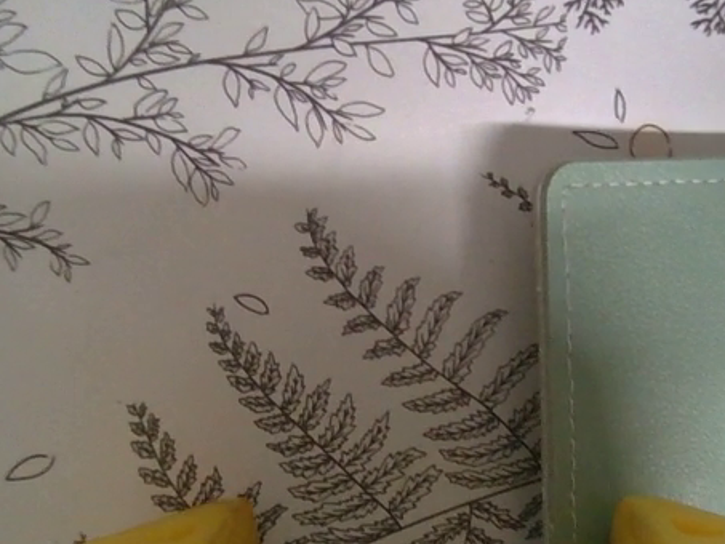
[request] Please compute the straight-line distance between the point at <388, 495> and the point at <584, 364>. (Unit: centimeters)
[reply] Around 3.7 centimeters, point to point.
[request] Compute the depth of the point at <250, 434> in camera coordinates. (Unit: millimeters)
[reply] About 95 millimeters from the camera.
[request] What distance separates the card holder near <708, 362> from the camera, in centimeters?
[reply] 9.4 centimeters or so.
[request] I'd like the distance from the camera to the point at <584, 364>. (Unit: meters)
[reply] 0.091 meters from the camera.
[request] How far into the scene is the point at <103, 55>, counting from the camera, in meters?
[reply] I'd estimate 0.092 meters.
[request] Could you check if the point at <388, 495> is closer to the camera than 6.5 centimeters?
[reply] no
